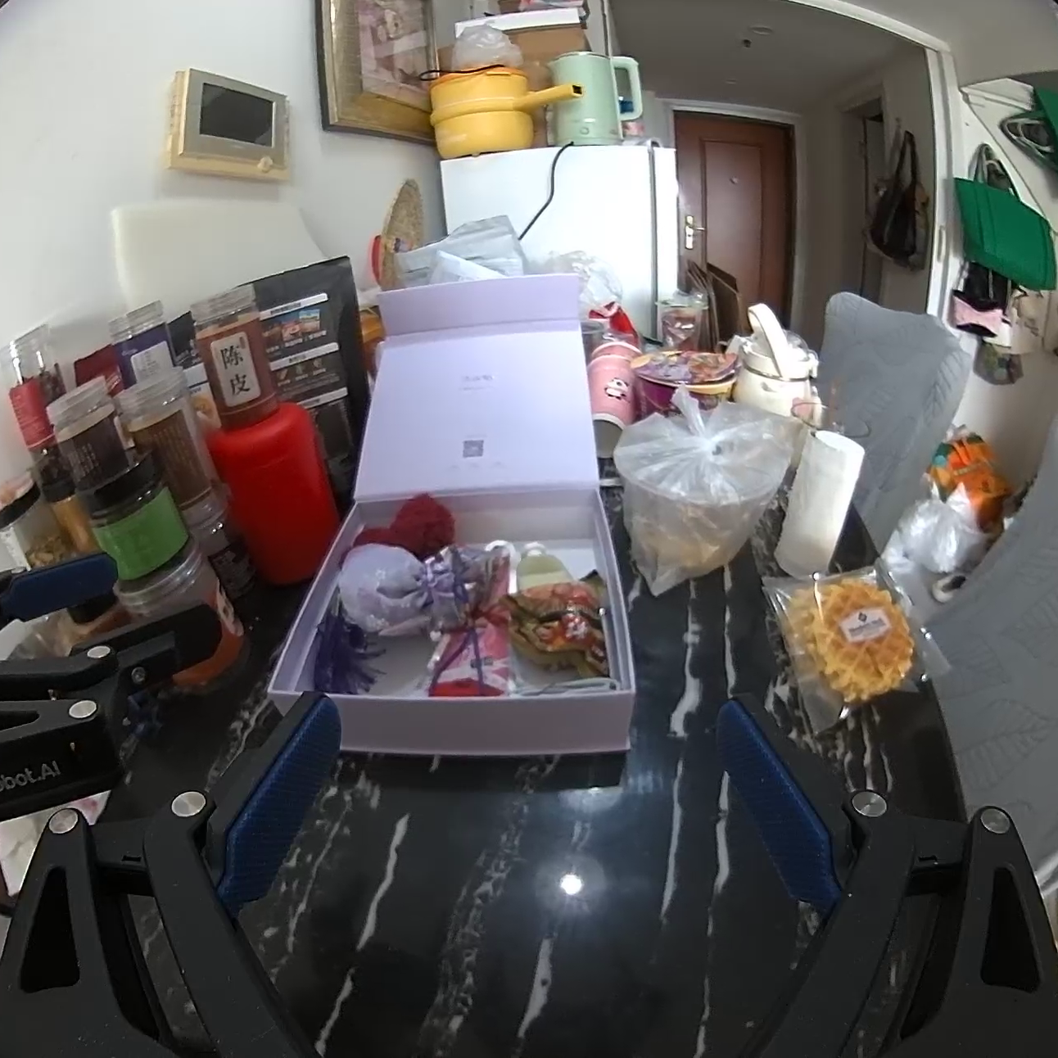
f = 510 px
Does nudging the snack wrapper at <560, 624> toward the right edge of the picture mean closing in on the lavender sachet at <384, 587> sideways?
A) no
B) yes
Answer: A
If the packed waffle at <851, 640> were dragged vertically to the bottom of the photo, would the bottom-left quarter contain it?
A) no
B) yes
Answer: A
